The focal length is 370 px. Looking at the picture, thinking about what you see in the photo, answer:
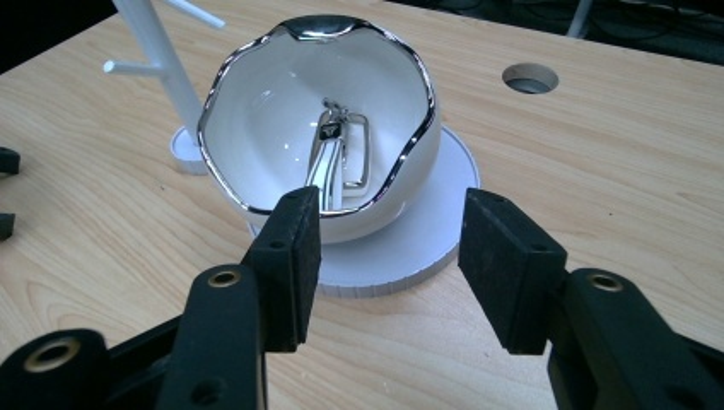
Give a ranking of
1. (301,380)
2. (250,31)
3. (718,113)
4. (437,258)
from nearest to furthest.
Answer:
(301,380) < (437,258) < (718,113) < (250,31)

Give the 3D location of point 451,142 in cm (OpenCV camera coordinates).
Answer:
(6.9, -4.7, 28.2)

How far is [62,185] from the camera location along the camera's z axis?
1.037 feet

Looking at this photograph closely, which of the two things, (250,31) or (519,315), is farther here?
(250,31)

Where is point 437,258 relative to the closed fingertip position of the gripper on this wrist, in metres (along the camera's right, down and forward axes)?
(0.037, 0.026, 0.112)

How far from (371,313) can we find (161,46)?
0.22m

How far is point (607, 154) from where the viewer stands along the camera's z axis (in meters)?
0.28

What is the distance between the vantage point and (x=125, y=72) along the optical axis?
0.22 meters

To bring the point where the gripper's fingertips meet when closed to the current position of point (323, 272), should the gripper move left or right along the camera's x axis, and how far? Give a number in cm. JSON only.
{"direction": "left", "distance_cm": 3.2}

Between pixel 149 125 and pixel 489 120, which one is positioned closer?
pixel 489 120

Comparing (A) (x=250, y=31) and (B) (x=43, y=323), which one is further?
(A) (x=250, y=31)

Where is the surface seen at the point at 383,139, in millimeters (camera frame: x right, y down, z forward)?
(16, -46, 263)

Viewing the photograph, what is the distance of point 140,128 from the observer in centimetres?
35.3

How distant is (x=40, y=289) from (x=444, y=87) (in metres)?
0.35

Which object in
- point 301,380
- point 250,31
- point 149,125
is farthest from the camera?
point 250,31

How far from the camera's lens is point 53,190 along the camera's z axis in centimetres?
31.3

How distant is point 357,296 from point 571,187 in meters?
0.17

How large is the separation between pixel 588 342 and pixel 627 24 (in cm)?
197.5

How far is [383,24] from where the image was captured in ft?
1.40

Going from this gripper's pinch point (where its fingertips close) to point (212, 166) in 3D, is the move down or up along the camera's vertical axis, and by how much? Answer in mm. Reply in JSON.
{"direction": "up", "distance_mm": 26}

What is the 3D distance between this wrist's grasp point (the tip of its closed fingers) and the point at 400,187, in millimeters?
74

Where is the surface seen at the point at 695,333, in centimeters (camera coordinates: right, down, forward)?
(17.9, 6.9, 19.8)

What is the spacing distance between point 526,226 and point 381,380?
5.85 inches

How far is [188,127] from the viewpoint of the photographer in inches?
11.64

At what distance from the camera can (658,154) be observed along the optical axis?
274 millimetres

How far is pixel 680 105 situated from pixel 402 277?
11.15 inches

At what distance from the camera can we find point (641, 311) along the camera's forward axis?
61mm
